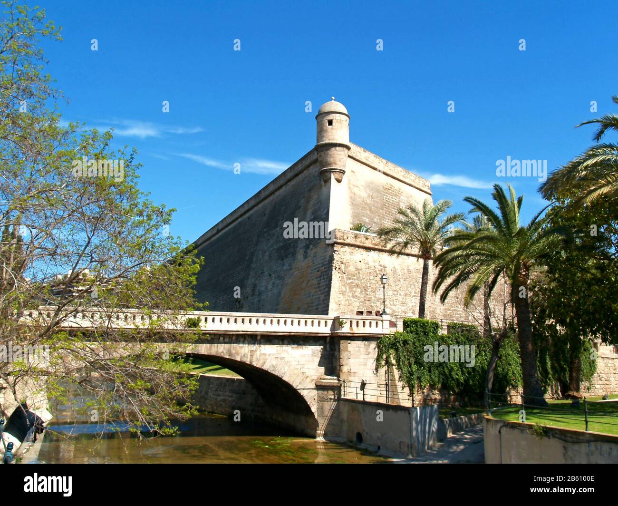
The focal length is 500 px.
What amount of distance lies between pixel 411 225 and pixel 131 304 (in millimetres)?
17213

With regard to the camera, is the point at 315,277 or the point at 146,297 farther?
the point at 315,277

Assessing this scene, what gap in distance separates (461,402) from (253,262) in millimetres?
17431

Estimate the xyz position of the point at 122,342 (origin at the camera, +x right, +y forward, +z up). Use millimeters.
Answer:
(-4094, 10961, -1956)

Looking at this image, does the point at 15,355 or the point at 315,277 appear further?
the point at 315,277

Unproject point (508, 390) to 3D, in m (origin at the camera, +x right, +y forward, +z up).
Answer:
(9.88, 24.75, -6.79)

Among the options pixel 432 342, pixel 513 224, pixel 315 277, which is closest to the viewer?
pixel 513 224

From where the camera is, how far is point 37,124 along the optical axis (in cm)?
1030

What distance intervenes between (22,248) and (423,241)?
1866 cm

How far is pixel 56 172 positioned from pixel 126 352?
13.5 ft

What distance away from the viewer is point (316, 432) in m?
19.8

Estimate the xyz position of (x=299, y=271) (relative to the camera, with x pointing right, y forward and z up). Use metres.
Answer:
(-0.52, 27.98, -1.05)

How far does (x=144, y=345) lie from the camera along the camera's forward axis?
1080cm

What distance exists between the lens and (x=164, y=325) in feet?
40.6

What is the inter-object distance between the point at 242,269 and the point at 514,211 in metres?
23.3

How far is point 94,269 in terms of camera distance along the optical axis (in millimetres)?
10398

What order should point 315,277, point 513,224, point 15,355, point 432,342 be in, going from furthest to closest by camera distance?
point 315,277 → point 432,342 → point 513,224 → point 15,355

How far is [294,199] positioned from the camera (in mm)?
31844

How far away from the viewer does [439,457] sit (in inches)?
599

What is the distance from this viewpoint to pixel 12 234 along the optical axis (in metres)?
9.82

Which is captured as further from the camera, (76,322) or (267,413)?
(267,413)

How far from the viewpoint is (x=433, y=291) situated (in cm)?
1955
